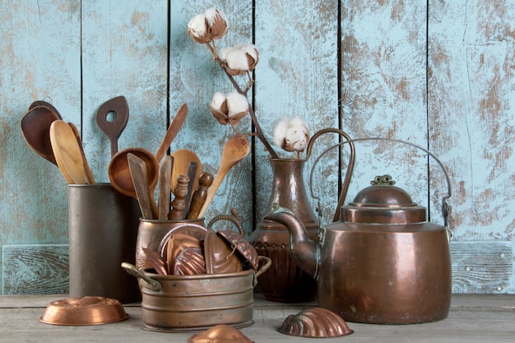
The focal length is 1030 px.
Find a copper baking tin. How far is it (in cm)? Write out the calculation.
Location: (84, 312)
Edges: (43, 313), (124, 309)
Apparent span = √((124 - 43)² + (313 - 309)²) = 81 px
Real span ≈ 12.6 cm
Distance = focal length × real span / apparent span = 1030 × 12.6 / 81 = 160.2 cm
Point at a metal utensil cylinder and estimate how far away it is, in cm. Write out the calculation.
Location: (102, 242)
Edges: (97, 183), (107, 297)
Apparent span = √((107 - 97)² + (297 - 183)²) = 114 px
Real span ≈ 19.5 cm
Distance = focal length × real span / apparent span = 1030 × 19.5 / 114 = 176.2 cm
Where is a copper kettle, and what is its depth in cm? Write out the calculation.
Location: (378, 257)
Edges: (266, 217), (450, 283)
Apparent span = √((450 - 266)² + (283 - 217)²) = 195 px
Real span ≈ 30.4 cm
Distance = focal length × real span / apparent span = 1030 × 30.4 / 195 = 160.6 cm
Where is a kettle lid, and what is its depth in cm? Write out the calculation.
Location: (383, 205)
Edges: (341, 207), (425, 208)
Apparent span = √((425 - 341)² + (208 - 207)²) = 84 px
Real span ≈ 13.3 cm
Distance = focal length × real span / apparent span = 1030 × 13.3 / 84 = 163.1 cm
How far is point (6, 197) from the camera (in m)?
1.912
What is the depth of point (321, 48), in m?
1.932
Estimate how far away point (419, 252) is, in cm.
158.4
